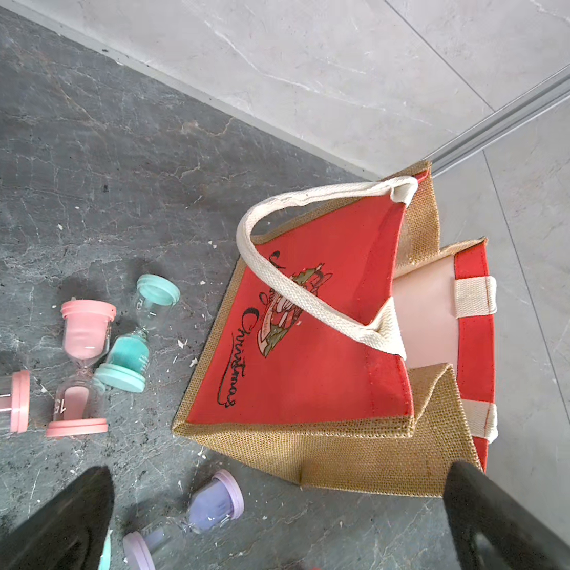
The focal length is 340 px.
1. Before I do anything, I need to know how wide the bag @ (305, 398) is.
28.8cm
2. What's the range from the camera to the bag @ (305, 398)?
25.7cm
